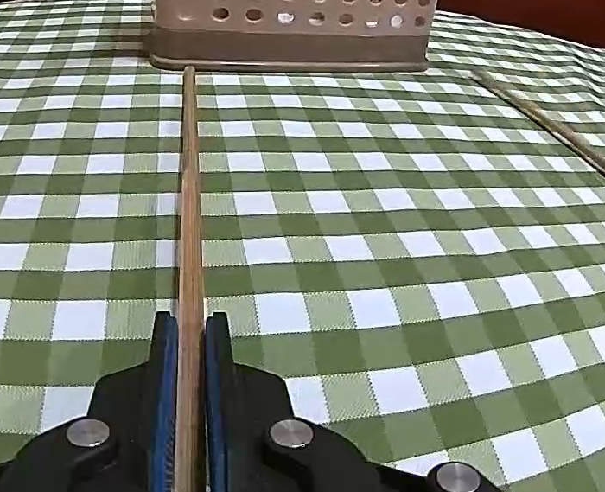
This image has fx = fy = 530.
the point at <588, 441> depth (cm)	13.4
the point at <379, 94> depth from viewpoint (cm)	29.6
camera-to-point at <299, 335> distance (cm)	15.1
